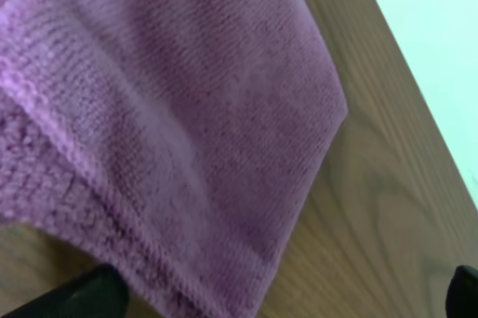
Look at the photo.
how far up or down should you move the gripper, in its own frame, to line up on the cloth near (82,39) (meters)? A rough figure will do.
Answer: Up 0.06 meters.
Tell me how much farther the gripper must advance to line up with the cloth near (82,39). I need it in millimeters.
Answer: 14 millimeters.
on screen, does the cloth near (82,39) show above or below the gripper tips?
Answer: Above.
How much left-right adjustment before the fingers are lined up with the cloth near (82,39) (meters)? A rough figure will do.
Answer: Left 0.05 meters.
